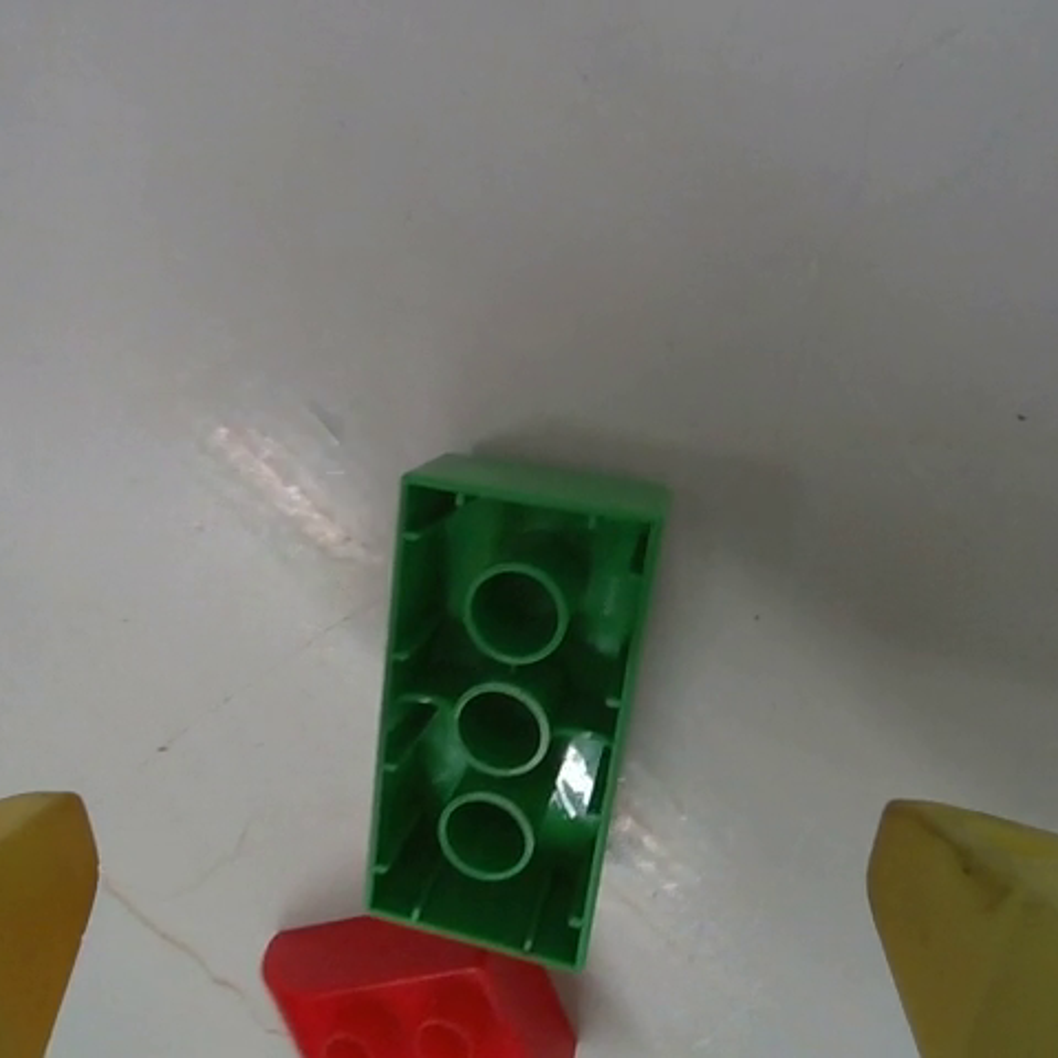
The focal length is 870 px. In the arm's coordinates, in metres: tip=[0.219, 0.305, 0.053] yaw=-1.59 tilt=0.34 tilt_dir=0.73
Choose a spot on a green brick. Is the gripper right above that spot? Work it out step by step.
Green brick: pixel (510, 717)
Where the gripper would land: (518, 759)
Gap right in the picture ≈ -0.002 m
Gap up in the picture ≈ 0.004 m
Picture right, in the arm's axes = (cos(yaw), sin(yaw)) = (cos(-1.59), sin(-1.59)) = (-0.019, -1.000)
Picture up, in the arm's axes = (-sin(yaw), cos(yaw)) = (1.000, -0.019)
Move = gap right × picture right + gap up × picture up = -0.002 × (-0.019, -1.000) + 0.004 × (1.000, -0.019) = (0.004, 0.002) m
Target = tip + move = (0.219, 0.305) + (0.004, 0.002) = (0.223, 0.307) m
Length of the move = √(0.004² + 0.002²) = 0.004 m
Lined up (within 0.02 m)? 0.004 < 0.02, so yes
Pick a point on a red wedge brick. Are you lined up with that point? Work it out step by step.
Red wedge brick: pixel (417, 1003)
Where the gripper would land: (518, 759)
Gap right in the picture ≈ -0.015 m
Gap up in the picture ≈ -0.042 m
Picture right, in the arm's axes = (cos(yaw), sin(yaw)) = (cos(-1.59), sin(-1.59)) = (-0.019, -1.000)
Picture up, in the arm's axes = (-sin(yaw), cos(yaw)) = (1.000, -0.019)
Move = gap right × picture right + gap up × picture up = -0.015 × (-0.019, -1.000) + (-0.042) × (1.000, -0.019) = (-0.042, 0.016) m
Target = tip + move = (0.219, 0.305) + (-0.042, 0.016) = (0.177, 0.321) m
Length of the move = √((-0.042)² + 0.016²) = 0.045 m
Lined up (within 0.02 m)? 0.045 ≥ 0.02, so no
